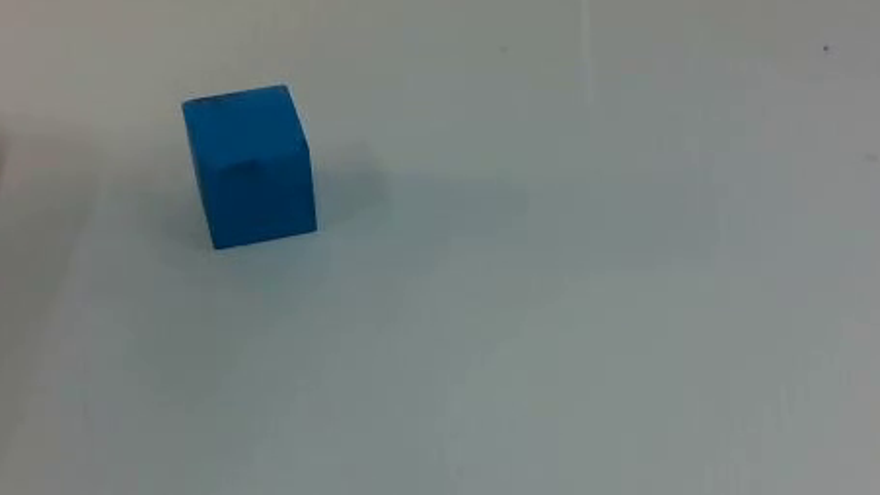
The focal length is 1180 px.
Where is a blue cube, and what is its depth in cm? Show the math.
Position in the image: (246, 135)
Edges: (238, 93), (266, 238)
Size in pixels = sqrt((266 - 238)^2 + (238 - 93)^2) = 148 px
Physical size ≈ 6.8 cm
Depth = focal length * physical size / size in pixels = 1180 * 6.8 / 148 = 54.2 cm
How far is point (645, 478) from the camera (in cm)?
47.6
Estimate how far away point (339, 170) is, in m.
0.60
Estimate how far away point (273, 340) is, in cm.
52.5
